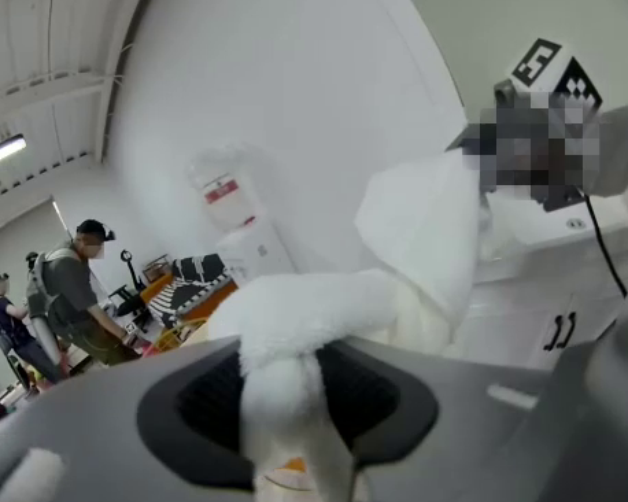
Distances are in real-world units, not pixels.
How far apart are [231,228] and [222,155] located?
417mm

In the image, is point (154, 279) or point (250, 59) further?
point (154, 279)

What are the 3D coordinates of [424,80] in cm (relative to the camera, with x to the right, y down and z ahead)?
(39.6, -55.9, 53.8)

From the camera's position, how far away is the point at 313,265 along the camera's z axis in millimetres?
1267

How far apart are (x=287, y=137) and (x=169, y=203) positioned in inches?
63.95

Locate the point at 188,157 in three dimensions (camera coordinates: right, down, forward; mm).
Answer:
(-919, -702, 1259)

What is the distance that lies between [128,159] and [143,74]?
128.2cm

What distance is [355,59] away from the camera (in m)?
0.580

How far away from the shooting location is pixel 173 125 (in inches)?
45.01

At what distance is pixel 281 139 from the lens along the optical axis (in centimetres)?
89.4

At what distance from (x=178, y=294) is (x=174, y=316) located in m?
1.034

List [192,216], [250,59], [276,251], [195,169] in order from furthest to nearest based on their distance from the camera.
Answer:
[192,216], [276,251], [195,169], [250,59]

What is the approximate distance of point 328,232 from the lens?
3.546 ft

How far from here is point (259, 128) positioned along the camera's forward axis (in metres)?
0.905

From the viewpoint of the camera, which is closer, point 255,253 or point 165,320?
point 255,253

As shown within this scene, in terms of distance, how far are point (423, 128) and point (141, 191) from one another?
2.916 meters

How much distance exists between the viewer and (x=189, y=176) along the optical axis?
0.953 meters

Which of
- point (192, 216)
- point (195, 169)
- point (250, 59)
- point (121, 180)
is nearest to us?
point (250, 59)

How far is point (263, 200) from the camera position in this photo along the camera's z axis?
1.160 meters

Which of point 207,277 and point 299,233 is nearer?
point 299,233

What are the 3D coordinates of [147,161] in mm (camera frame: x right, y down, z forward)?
(-1678, -915, 1567)

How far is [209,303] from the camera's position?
1.329 m

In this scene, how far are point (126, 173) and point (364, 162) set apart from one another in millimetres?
3048
